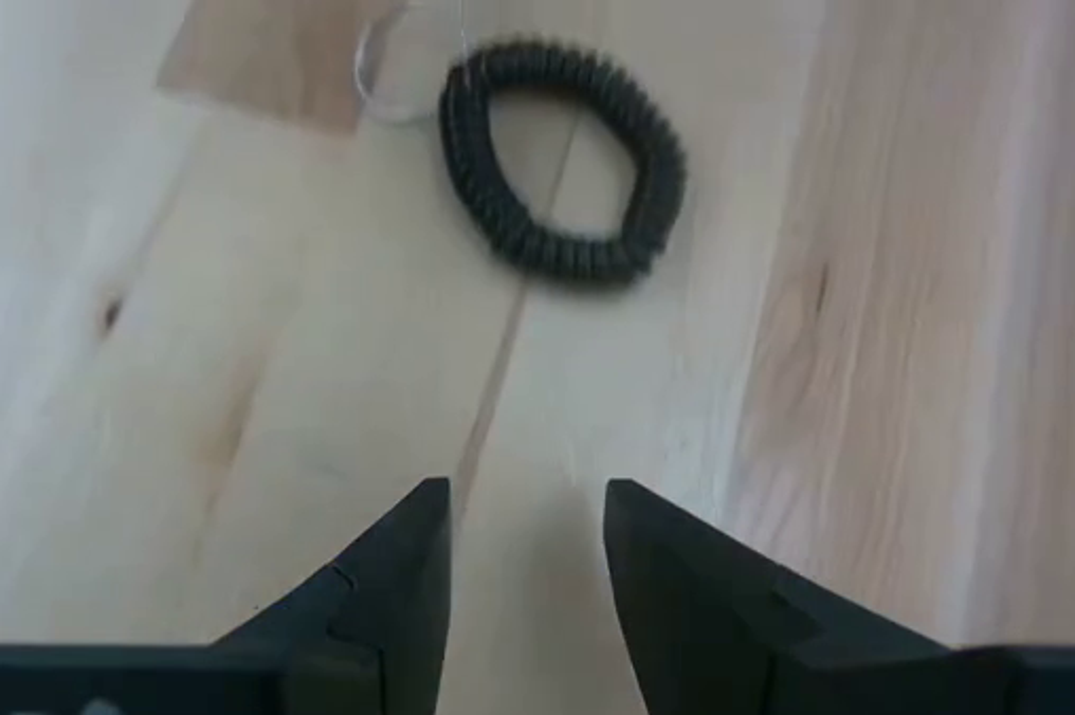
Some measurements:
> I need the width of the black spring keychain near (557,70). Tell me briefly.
For the black spring keychain near (557,70), the width is 1.9 in.
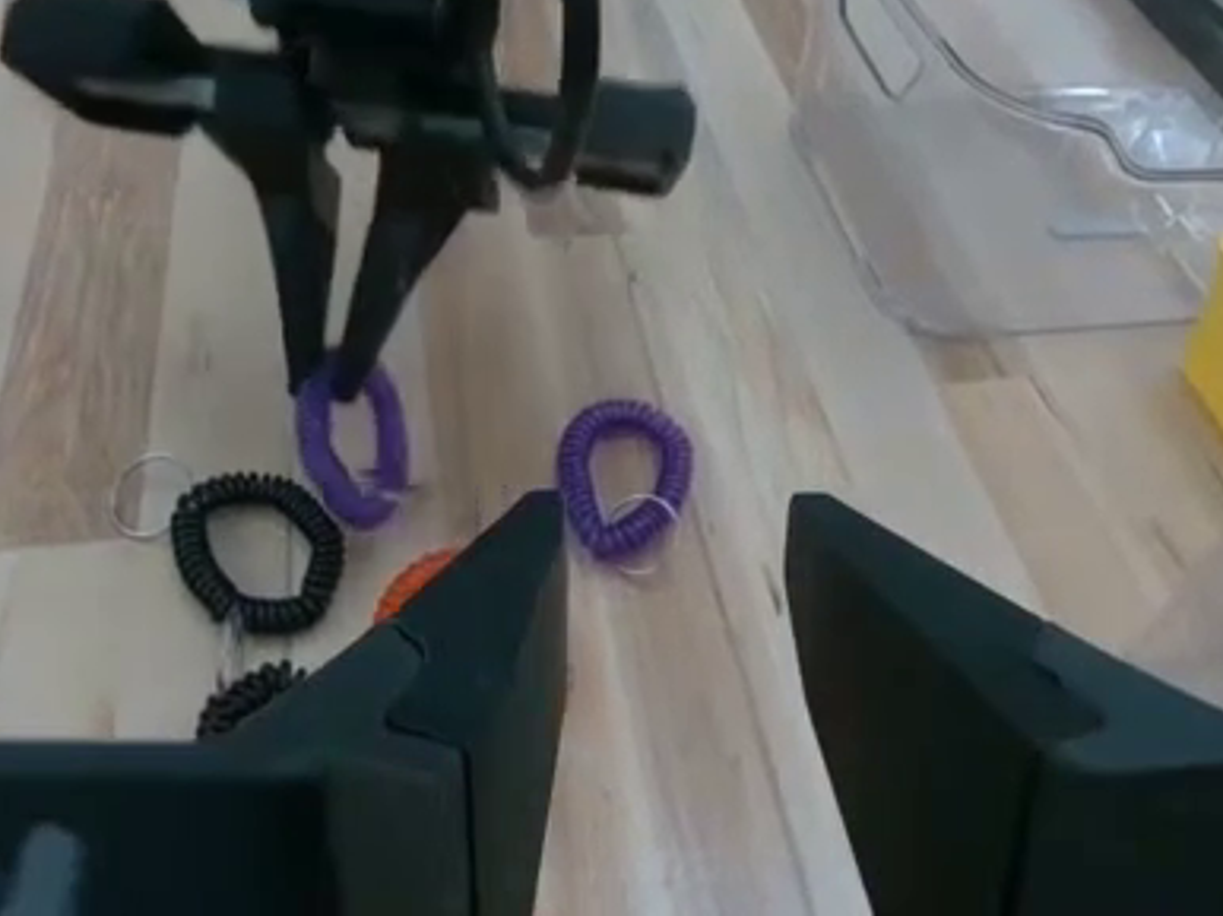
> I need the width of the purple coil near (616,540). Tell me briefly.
For the purple coil near (616,540), the width is 1.6 in.
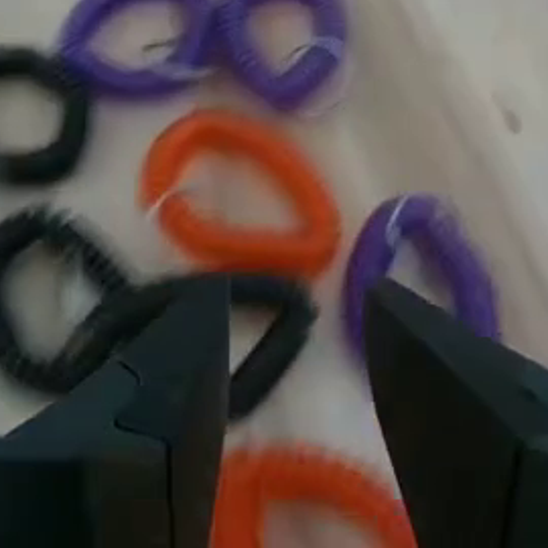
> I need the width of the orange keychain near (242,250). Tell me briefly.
For the orange keychain near (242,250), the width is 2.3 in.
